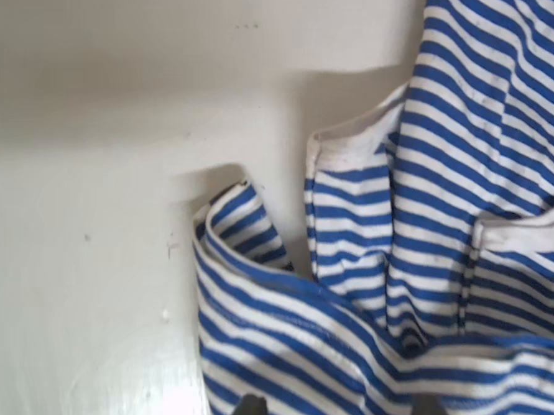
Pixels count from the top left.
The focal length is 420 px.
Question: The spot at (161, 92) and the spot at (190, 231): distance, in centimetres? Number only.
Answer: 5.1

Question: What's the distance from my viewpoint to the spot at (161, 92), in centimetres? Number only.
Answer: 15.9

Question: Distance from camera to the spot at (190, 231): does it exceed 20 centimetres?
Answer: no

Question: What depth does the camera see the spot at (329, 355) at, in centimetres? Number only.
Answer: 16.4

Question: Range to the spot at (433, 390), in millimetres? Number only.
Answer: 171

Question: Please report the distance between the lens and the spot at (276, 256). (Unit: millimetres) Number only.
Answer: 176

